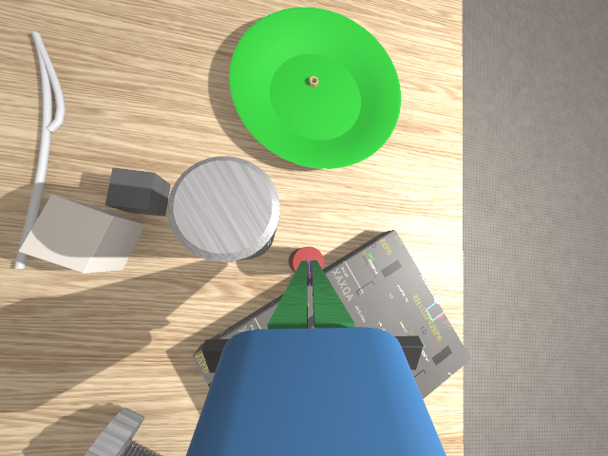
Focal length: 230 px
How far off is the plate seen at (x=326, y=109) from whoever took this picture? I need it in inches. Roughly 10.4 in
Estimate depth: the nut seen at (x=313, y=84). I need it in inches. Roughly 10.3 in
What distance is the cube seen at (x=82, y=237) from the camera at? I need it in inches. Roughly 6.8 in
